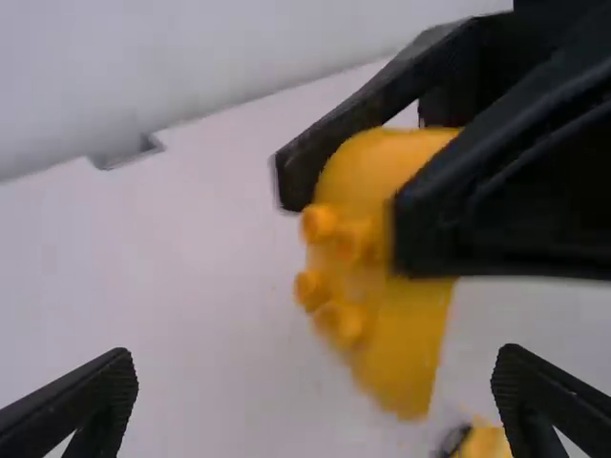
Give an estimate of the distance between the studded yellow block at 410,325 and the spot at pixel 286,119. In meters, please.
Around 0.404 m, point to point.
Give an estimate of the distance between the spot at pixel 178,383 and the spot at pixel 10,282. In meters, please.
Around 0.139 m, point to point.
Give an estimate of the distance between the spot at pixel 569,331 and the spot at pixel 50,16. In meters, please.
Around 0.486 m, point to point.
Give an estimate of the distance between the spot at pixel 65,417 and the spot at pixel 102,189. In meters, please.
Around 0.297 m, point to point.
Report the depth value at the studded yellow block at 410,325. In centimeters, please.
Its depth is about 7.6 cm.
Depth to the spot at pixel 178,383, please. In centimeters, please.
22.8 cm.
